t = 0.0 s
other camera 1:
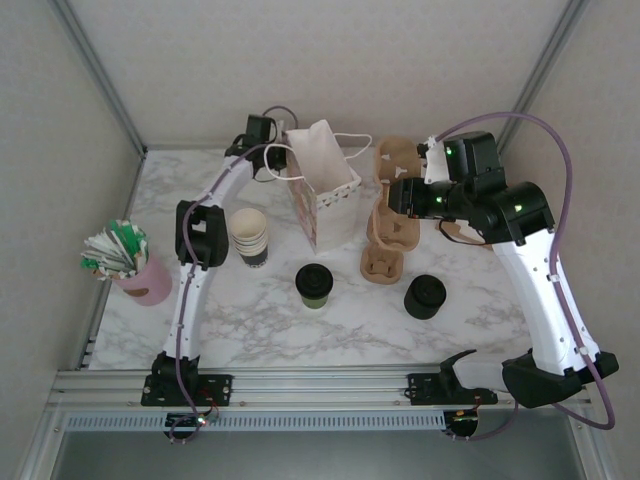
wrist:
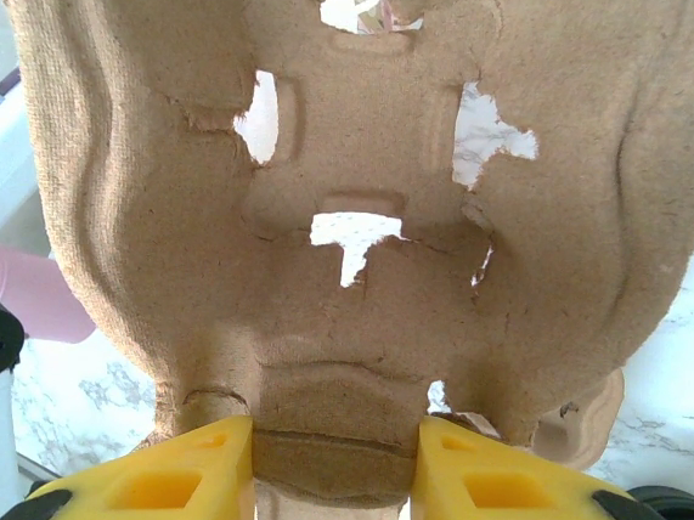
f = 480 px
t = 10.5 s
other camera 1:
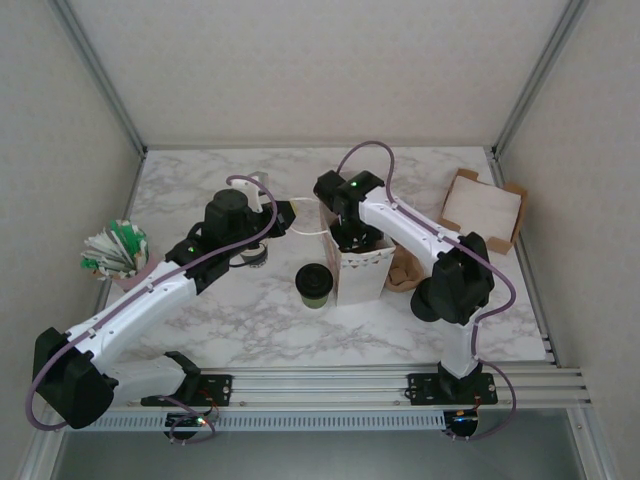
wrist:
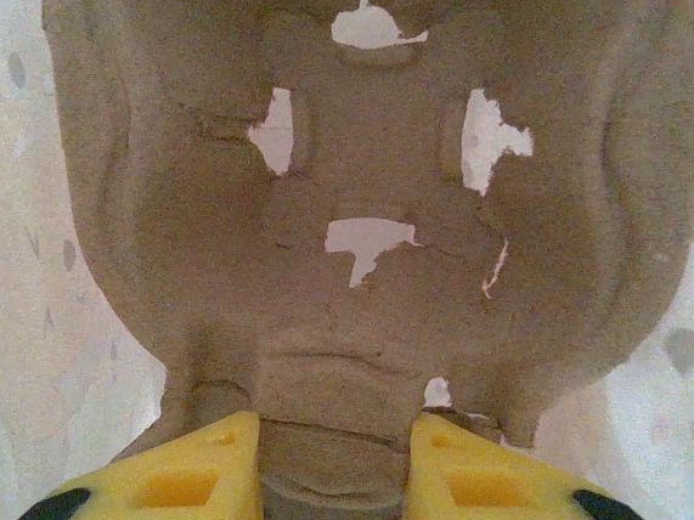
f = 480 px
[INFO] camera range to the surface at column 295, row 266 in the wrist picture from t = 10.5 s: 0.097 m.
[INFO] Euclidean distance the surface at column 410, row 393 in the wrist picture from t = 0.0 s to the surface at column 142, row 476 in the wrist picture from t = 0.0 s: 0.046 m.
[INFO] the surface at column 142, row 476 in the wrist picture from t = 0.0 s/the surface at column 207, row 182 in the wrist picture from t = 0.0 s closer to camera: The surface at column 142, row 476 in the wrist picture from t = 0.0 s.
